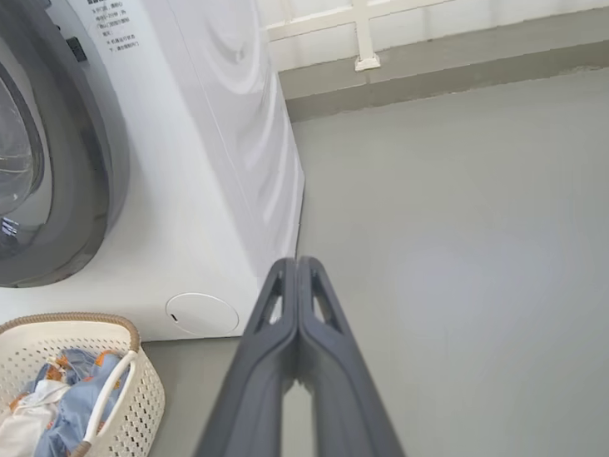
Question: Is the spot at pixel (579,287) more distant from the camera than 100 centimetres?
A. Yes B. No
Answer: B

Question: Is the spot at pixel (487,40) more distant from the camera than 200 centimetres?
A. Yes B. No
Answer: B

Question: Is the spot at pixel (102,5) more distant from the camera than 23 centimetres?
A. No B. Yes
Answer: B

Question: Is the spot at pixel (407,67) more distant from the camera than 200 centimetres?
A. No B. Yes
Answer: A

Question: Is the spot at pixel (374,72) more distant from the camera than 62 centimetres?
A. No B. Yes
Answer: B

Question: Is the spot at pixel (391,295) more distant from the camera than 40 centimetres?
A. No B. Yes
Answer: B

